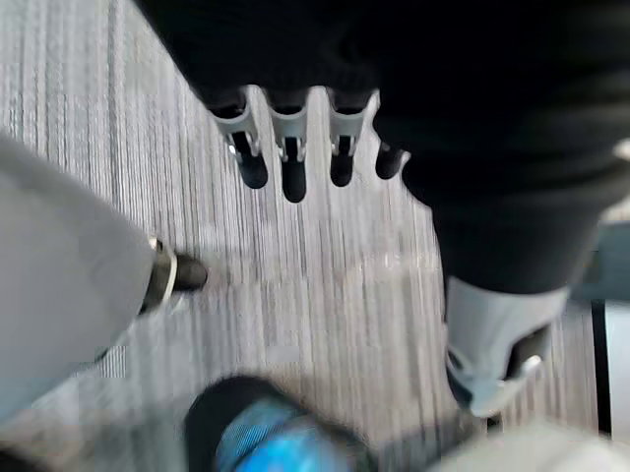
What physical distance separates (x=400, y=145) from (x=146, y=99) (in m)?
0.532

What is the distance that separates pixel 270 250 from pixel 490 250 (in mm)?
508

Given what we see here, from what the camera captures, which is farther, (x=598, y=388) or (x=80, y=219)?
(x=598, y=388)

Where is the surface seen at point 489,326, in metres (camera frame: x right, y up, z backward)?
(0.041, -0.020, -0.074)

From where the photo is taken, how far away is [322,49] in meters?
0.061

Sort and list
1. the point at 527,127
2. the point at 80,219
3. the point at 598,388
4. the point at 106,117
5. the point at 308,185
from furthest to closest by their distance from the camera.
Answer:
1. the point at 598,388
2. the point at 308,185
3. the point at 106,117
4. the point at 80,219
5. the point at 527,127

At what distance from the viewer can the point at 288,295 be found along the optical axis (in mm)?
565

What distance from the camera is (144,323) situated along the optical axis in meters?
0.441

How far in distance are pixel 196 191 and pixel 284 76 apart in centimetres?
46.4

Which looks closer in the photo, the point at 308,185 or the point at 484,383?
the point at 484,383

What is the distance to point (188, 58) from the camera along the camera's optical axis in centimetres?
7.5

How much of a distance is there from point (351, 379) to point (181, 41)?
65.9cm

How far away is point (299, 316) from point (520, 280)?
1.756 feet

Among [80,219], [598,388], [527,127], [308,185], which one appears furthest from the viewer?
[598,388]

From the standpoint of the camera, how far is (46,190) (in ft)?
0.401

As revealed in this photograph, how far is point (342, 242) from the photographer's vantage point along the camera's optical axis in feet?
2.099

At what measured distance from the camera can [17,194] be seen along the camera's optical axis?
0.107 metres

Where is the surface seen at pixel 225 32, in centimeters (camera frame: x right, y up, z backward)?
(-2.1, 4.6, -6.4)

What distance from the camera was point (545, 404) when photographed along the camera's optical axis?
1.071 m

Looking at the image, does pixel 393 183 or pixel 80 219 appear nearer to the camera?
pixel 80 219

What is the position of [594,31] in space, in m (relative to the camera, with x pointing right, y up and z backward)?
(0.036, 0.028, -0.039)

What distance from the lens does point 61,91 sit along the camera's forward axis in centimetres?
40.6

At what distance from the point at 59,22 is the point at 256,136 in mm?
503
